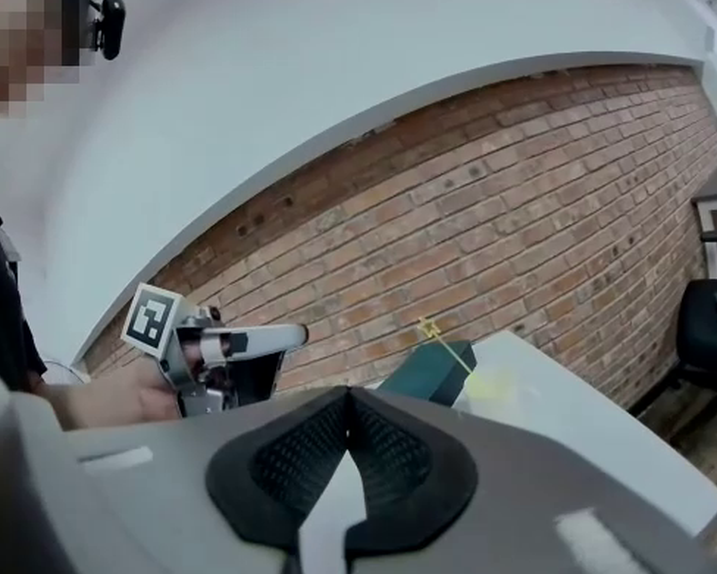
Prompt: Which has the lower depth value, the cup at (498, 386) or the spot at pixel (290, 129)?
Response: the cup at (498, 386)

